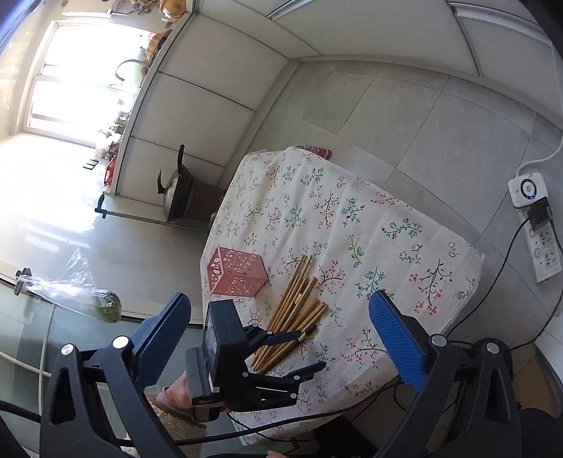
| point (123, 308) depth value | 56.8cm |
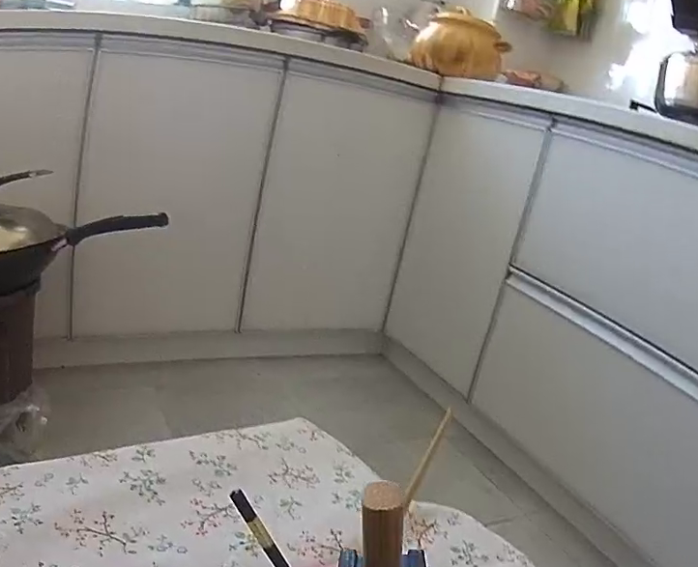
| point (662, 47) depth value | 144.7cm |
